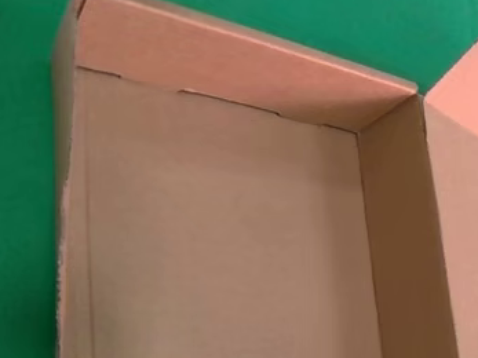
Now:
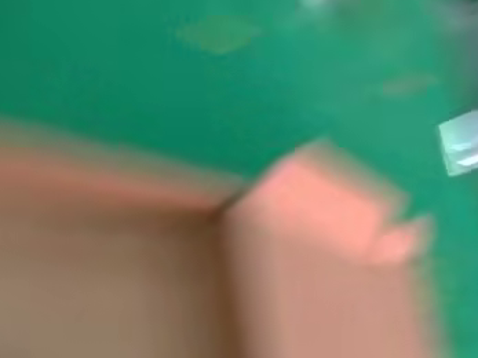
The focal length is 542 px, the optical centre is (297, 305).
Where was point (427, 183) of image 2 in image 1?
out of view
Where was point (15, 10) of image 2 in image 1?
out of view
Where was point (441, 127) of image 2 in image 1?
out of view
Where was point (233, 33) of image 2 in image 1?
out of view
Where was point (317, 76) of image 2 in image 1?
out of view
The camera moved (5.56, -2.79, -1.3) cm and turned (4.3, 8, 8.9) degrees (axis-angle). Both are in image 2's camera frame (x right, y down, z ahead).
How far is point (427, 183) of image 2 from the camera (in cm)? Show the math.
Match in image 1: out of view, so can't triangulate
Depth by eye ≈ 55.9 cm
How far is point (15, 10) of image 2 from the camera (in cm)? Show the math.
Match in image 1: out of view, so can't triangulate
Depth by eye ≈ 32.4 cm
